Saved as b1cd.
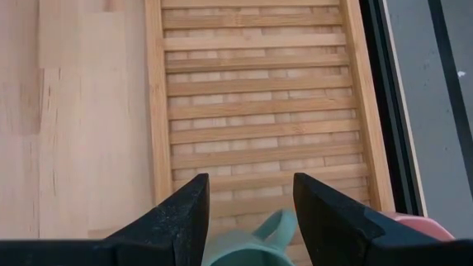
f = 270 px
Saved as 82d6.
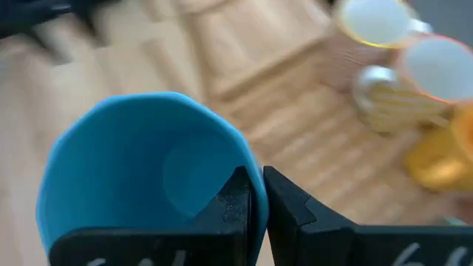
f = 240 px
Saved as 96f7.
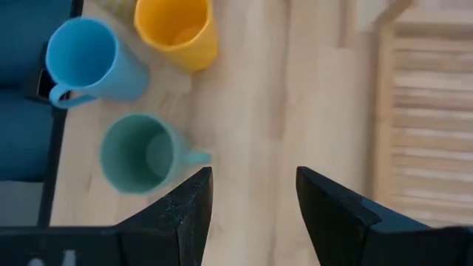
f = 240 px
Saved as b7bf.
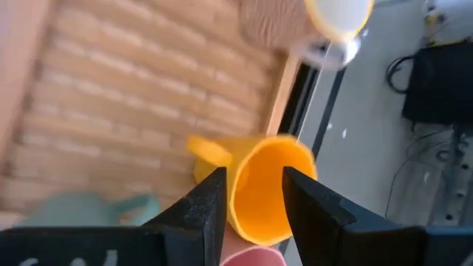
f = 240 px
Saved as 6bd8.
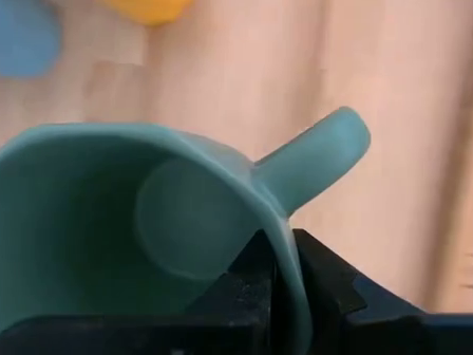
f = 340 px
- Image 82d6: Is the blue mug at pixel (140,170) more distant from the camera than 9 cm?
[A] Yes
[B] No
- A
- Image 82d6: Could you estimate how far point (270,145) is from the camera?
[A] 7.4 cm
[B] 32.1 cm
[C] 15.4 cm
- B
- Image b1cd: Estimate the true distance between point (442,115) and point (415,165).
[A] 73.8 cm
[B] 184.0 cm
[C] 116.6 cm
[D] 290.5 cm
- C
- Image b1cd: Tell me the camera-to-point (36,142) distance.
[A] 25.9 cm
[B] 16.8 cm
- A
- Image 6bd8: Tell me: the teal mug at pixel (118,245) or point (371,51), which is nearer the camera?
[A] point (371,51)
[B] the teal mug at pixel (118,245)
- B
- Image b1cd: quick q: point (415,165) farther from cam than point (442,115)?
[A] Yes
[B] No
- B
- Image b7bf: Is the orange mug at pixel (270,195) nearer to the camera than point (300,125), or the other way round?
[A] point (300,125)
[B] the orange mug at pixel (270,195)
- B
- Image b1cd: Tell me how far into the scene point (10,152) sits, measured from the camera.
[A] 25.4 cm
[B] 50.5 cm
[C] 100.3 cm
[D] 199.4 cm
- A
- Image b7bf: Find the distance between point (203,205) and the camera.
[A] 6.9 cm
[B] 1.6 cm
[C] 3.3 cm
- A
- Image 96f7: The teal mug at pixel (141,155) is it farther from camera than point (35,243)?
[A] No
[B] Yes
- B
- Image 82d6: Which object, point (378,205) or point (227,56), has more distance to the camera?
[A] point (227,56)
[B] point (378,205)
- A
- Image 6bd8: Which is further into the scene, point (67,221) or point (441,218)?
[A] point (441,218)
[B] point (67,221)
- A
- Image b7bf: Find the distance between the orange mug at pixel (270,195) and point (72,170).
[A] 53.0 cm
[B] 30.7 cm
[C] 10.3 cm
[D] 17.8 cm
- D
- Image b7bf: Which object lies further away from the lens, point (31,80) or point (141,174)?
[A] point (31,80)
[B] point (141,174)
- B
